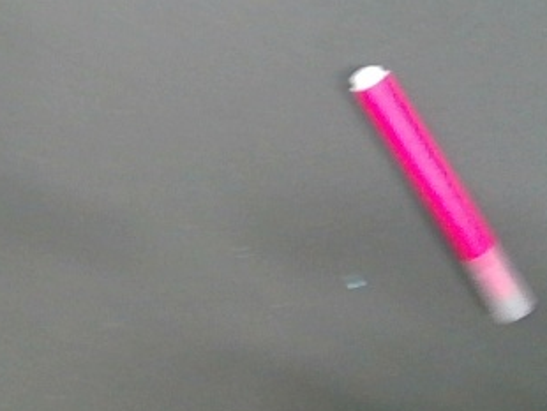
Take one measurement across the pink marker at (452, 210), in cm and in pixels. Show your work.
Real size: about 13.8 cm
Edges: (364, 68), (520, 318)
Size in the image = sqrt((520 - 364)^2 + (318 - 68)^2) = 295 px
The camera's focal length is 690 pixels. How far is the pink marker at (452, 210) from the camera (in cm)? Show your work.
Distance = focal length * real size / size in the image = 690 * 13.8 / 295 = 32.3 cm
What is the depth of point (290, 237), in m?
0.333
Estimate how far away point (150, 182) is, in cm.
33.8
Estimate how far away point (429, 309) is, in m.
0.329
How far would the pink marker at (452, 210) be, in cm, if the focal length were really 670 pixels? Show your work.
Distance = focal length * real size / size in the image = 670 * 13.8 / 295 = 31.3 cm
